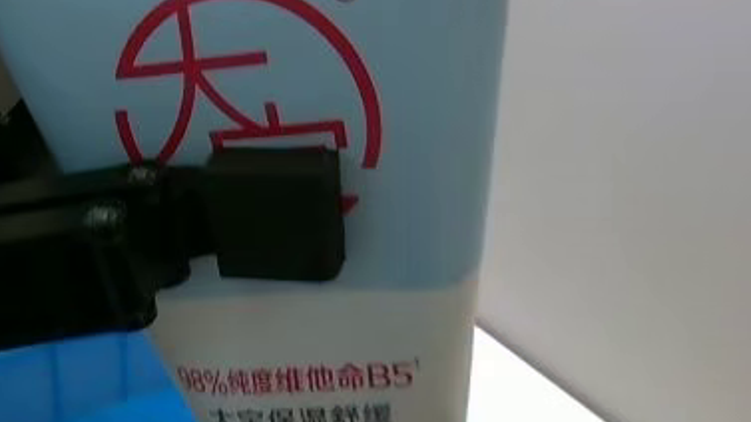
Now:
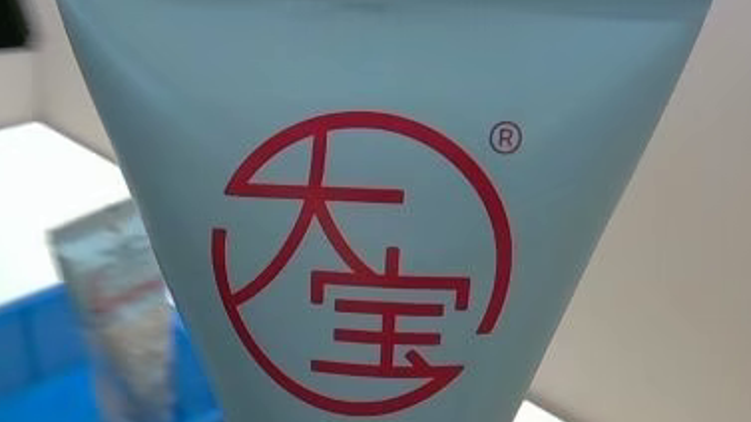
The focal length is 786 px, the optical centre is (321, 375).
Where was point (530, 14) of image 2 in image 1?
out of view
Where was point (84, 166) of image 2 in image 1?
hidden
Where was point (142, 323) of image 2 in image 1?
hidden
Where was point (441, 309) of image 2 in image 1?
moved
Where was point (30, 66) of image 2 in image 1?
hidden
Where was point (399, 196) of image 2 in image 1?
moved
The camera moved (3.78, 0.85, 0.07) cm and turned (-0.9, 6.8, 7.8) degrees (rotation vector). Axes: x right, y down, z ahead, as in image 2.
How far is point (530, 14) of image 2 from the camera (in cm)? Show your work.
Match in image 1: out of view, so can't triangulate
Depth: about 7.5 cm
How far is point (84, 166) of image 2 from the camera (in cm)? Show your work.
Match in image 1: hidden, so can't triangulate
Depth: about 84.2 cm
